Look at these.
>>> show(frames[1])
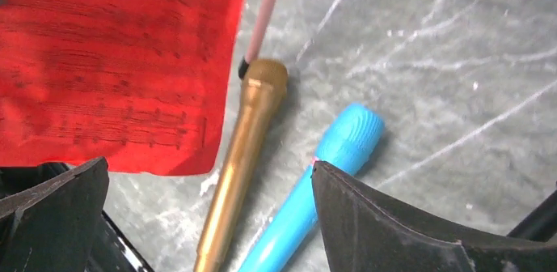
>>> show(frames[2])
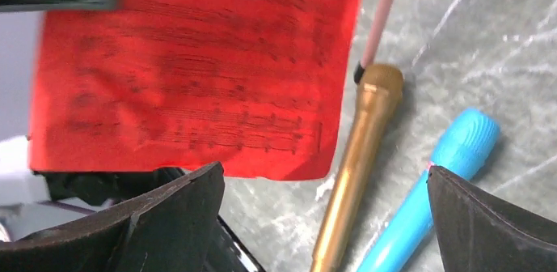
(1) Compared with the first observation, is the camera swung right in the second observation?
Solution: No
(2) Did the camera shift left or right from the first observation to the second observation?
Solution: Left
